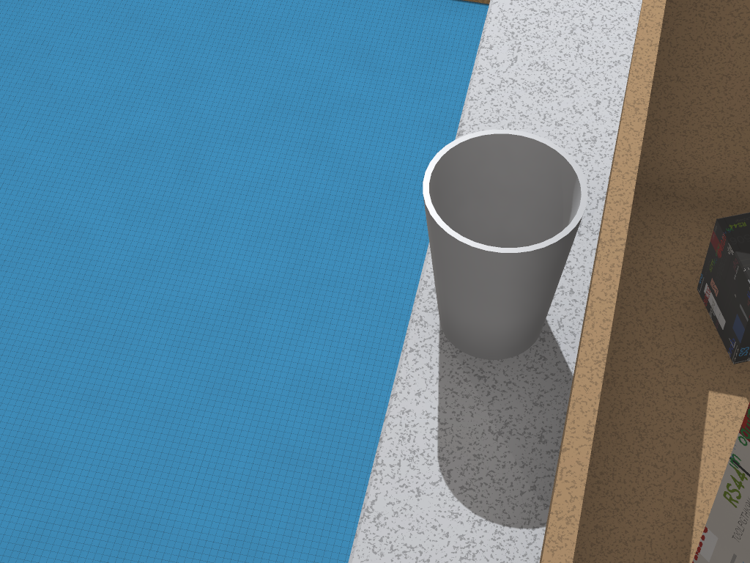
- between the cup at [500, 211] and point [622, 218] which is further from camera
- The cup at [500, 211].
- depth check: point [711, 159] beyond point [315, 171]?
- No.
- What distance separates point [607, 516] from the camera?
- Roughly 28.3 inches.
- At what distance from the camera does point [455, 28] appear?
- Roughly 89.4 inches.
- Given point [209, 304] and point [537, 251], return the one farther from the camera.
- Point [209, 304].
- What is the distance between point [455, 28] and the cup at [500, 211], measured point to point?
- Roughly 60.5 inches.
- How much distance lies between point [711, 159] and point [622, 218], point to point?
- Roughly 8.5 inches.
